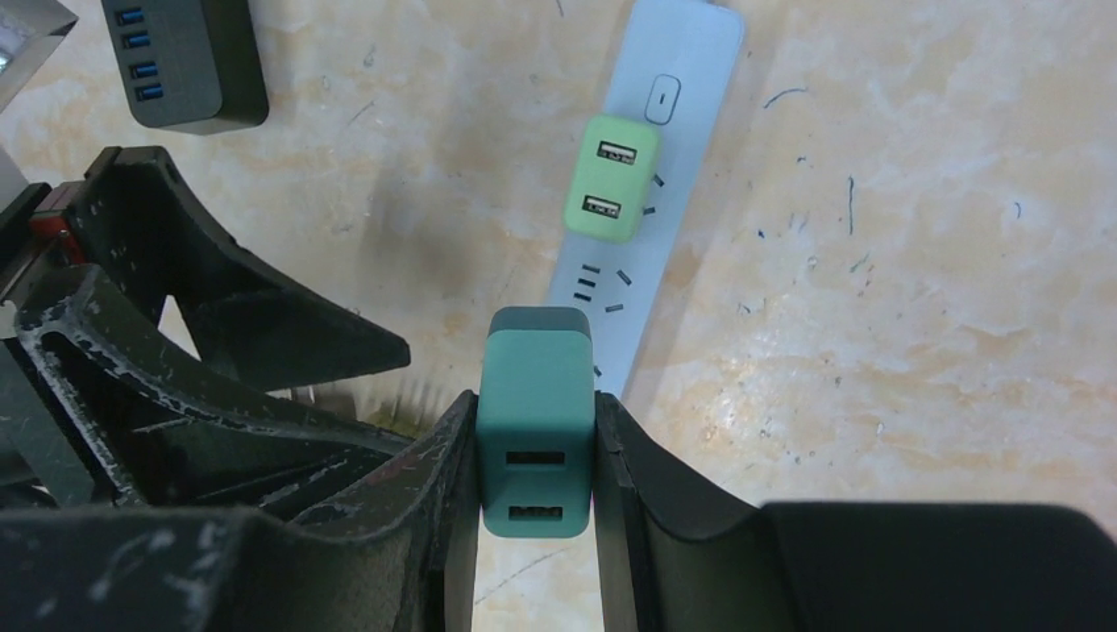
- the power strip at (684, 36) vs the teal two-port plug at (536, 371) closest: the teal two-port plug
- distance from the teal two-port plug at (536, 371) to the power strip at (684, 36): 6.2 in
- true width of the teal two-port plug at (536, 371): 0.9 in
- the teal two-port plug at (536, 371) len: 2.1 in
